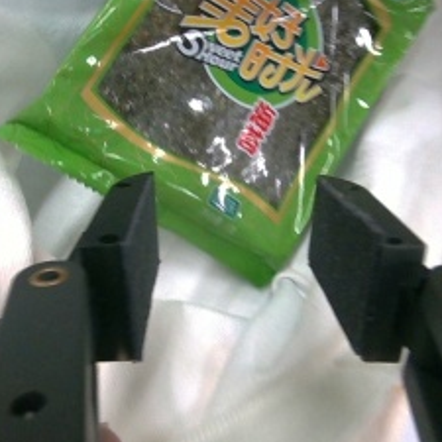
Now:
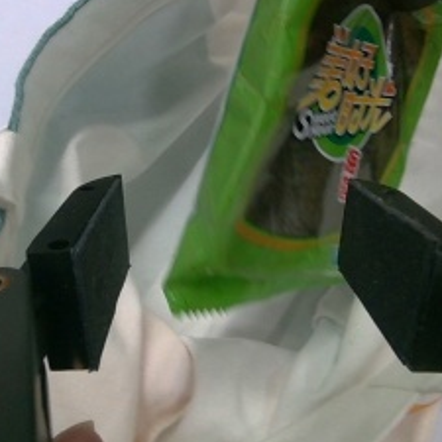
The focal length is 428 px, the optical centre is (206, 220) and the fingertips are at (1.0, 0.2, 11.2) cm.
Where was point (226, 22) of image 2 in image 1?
out of view
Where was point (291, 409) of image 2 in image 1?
[234, 391]
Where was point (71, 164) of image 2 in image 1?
out of view
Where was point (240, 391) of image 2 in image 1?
[171, 367]
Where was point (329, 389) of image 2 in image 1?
[283, 367]
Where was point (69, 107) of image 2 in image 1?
out of view
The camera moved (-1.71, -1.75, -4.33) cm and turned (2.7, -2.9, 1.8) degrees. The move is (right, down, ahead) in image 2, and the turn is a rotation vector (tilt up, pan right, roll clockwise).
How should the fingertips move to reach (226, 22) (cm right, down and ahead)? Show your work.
Same point in image 1: out of view, so can't triangulate
Depth by eye ≈ 23.7 cm
Right of the camera = (x − centre x) × depth / focal length = (226 − 206) × 23.7 / 428 = 1.1 cm
Down from the camera = (y − centre y) × depth / focal length = (22 − 220) × 23.7 / 428 = -11.0 cm
From the fingertips = (right, down, depth) − fingertips = (1.1, -11.0, 23.7) − (1.0, 0.2, 11.2) = (0.1, -11.2, 12.5) cm
Between the fingers? no
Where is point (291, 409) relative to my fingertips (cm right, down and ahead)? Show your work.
Same point in image 1: (234, 391)
Lens distortion: small
With the camera's turn undone = (234, 391) rotated by (-2.7, 2.9, -1.8) degrees = (262, 414)
Disparity in x = 262 − 291 = -29 px
Pixels from centre = 262 − 206 = 56 px
Depth = (focal length × move right − pixels from centre × move ahead) / disparity = (428 × (-1.71) − 56 × (-4.33)) / (-29) = (-731.88 − (-242.48)) / (-29) = -489.4 / (-29) = 16.9 cm
Right of the camera = (x − centre x) × depth / focal length = (291 − 206) × 16.9 / 428 = 3.4 cm
Down from the camera = (y − centre y) × depth / focal length = (409 − 220) × 16.9 / 428 = 7.5 cm
From the fingertips = (right, down, depth) − fingertips = (3.4, 7.5, 16.9) − (1.0, 0.2, 11.2) = (2.4, 7.3, 5.7) cm
Between the fingers? no
